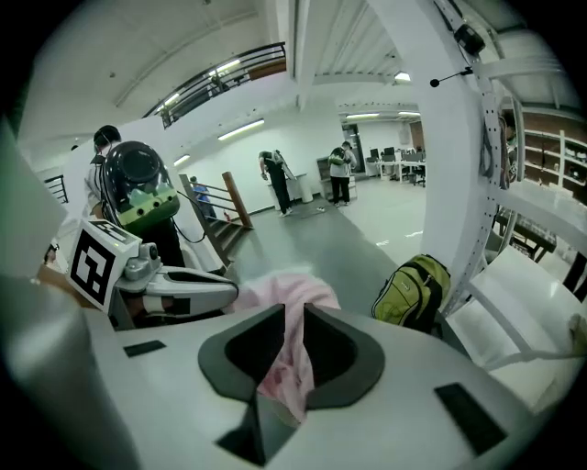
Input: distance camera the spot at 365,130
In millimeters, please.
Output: 4029 mm
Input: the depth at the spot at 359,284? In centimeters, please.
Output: 97.5 cm
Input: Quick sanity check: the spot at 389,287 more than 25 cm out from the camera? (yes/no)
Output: yes
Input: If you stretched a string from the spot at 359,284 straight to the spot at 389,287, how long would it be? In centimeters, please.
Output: 40.8 cm
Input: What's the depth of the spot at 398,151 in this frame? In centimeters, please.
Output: 351.1 cm
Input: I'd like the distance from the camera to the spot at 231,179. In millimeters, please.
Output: 2460 mm
